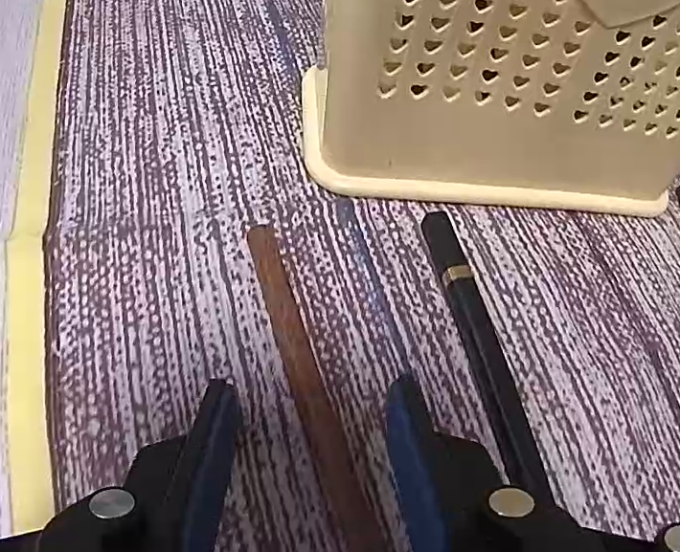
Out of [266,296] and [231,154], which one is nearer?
[266,296]

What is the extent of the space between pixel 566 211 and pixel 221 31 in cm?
14.3

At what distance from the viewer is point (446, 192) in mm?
171

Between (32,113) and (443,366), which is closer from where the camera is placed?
(443,366)

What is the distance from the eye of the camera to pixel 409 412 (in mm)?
106

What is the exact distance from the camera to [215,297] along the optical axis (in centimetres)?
14.4

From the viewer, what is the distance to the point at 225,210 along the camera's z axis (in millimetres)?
158

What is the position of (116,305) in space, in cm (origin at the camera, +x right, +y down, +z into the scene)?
(-5.5, 0.8, 13.8)

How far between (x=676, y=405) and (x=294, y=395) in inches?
4.24

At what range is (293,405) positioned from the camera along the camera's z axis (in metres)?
0.13

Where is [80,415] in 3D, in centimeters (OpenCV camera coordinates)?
(-5.8, 3.2, 12.1)

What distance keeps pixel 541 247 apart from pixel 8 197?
15.9cm

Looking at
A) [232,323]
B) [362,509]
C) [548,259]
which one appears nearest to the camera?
[362,509]

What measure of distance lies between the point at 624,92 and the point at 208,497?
0.14 m

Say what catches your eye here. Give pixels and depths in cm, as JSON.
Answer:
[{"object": "brown chopstick", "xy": [300, 338], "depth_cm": 14.0}, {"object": "cream perforated utensil basket", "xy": [578, 3], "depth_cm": 11.8}, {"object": "black chopstick", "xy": [477, 319], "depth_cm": 14.5}]

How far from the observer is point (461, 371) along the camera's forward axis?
14.3cm

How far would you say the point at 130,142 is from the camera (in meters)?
0.17

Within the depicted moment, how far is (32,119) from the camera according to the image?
169mm
